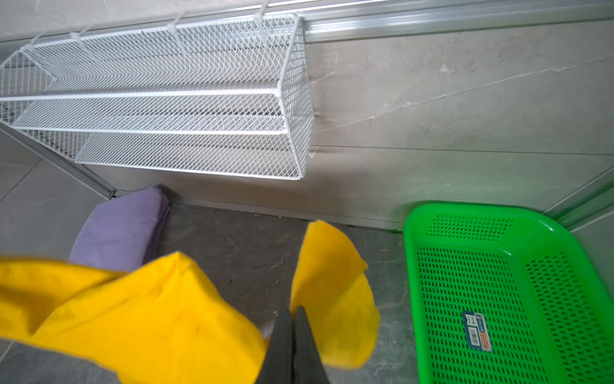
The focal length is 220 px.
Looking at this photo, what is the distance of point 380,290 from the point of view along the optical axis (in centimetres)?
45.2

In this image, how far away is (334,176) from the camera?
0.419 m

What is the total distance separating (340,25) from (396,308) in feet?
1.502

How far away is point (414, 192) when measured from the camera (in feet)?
1.301

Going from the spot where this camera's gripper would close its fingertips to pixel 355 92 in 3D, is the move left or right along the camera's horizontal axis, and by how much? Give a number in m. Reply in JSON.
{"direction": "right", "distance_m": 0.074}

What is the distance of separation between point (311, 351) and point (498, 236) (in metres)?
0.543

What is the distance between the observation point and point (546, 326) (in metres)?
0.374

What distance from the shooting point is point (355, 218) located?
0.514 meters

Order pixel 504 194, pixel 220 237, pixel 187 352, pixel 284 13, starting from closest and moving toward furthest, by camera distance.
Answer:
pixel 187 352
pixel 284 13
pixel 504 194
pixel 220 237

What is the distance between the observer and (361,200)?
1.496 ft

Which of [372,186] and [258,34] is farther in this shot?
[372,186]

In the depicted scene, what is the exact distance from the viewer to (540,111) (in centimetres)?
24.1

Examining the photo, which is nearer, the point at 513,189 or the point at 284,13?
the point at 284,13

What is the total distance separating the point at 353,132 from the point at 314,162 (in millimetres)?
97

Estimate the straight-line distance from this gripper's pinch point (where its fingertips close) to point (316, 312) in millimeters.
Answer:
13

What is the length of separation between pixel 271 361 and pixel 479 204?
479mm

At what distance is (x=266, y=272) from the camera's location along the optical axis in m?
0.507

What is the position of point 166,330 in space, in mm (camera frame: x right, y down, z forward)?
(-95, 93, 155)

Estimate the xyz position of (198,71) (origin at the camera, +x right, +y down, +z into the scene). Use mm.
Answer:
(-126, -142, 271)

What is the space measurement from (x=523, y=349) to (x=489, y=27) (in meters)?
0.485

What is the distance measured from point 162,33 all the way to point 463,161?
1.384 feet

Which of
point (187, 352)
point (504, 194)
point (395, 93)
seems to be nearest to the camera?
point (187, 352)

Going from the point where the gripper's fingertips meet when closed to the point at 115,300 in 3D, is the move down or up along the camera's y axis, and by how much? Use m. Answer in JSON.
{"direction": "down", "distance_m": 0.023}

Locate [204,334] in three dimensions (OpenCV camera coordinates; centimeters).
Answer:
(-6.3, 8.9, 14.4)

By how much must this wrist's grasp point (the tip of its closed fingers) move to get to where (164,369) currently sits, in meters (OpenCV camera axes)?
(-0.100, 0.073, 0.065)

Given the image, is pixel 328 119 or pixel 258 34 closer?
pixel 258 34

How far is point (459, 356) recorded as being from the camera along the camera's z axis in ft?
1.239
